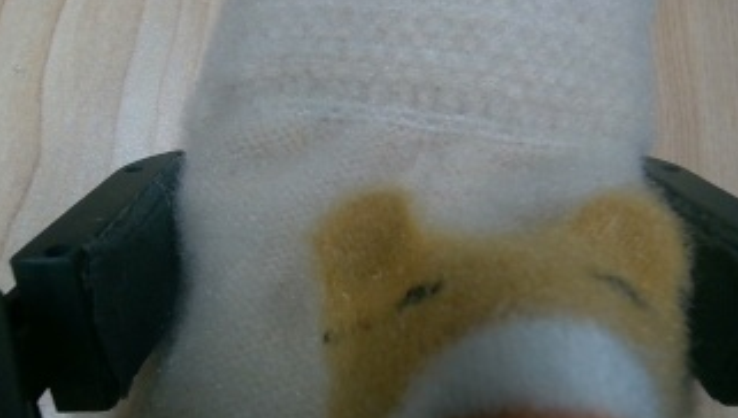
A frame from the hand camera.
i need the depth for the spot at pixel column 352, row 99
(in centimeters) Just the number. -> 7
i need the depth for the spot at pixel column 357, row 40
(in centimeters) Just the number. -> 7
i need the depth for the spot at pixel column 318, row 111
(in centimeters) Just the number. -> 7
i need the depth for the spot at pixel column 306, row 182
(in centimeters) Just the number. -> 7
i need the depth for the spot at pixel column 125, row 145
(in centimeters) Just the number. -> 11
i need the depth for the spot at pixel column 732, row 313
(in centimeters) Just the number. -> 7
